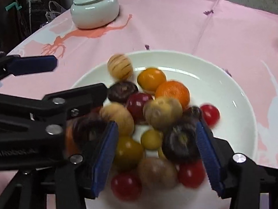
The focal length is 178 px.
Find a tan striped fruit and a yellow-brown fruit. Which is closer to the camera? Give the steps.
Tan striped fruit: at (119, 67), depth ≈ 24.8 cm
Yellow-brown fruit: at (163, 112), depth ≈ 18.3 cm
Comparison: 18.3 < 24.8
Closer: yellow-brown fruit
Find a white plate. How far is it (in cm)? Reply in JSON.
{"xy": [233, 93], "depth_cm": 23.0}
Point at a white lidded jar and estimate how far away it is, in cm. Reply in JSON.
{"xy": [95, 12], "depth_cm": 40.4}
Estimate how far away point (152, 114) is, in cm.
18.9
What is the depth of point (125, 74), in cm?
25.2
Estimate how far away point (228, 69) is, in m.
0.298
